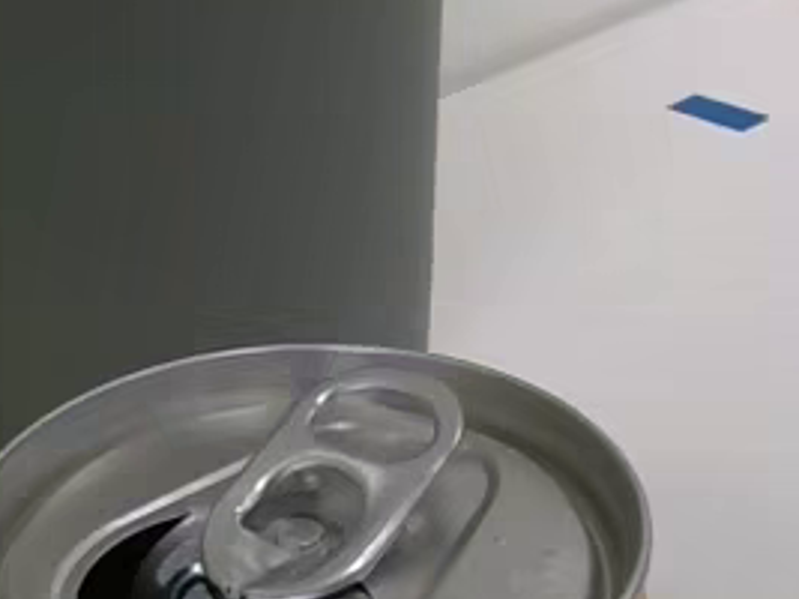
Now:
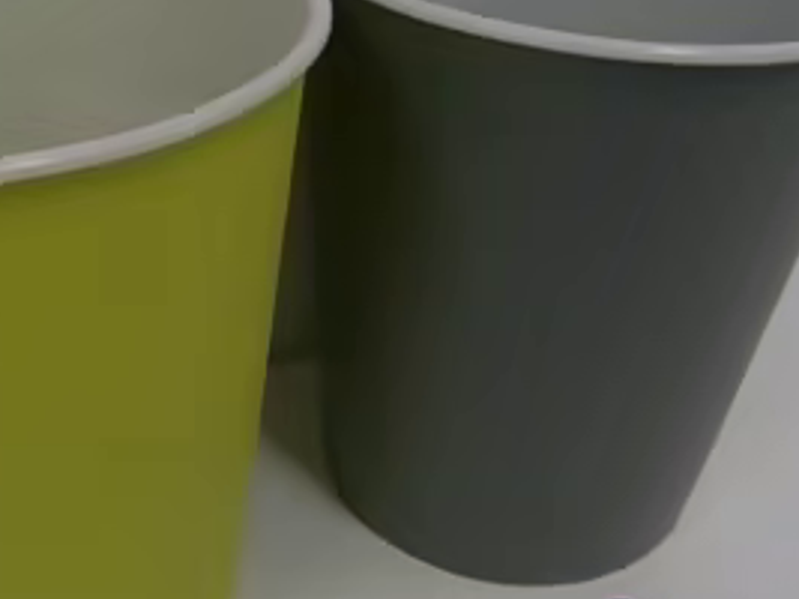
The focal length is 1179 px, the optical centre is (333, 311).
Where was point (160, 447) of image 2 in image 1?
out of view
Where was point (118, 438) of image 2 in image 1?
out of view
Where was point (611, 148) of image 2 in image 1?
out of view
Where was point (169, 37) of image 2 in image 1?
out of view
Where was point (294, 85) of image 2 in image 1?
out of view
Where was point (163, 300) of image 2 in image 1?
out of view
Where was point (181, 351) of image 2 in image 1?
out of view
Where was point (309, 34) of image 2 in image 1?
out of view
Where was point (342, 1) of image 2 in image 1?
out of view
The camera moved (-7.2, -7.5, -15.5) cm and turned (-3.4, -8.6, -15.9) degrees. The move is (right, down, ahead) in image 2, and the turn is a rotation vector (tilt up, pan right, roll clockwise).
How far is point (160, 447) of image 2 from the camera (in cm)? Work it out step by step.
In image 1: out of view, so can't triangulate
Depth by eye: about 31.7 cm
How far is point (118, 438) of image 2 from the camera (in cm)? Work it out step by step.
In image 1: out of view, so can't triangulate
Depth by eye: about 30.3 cm
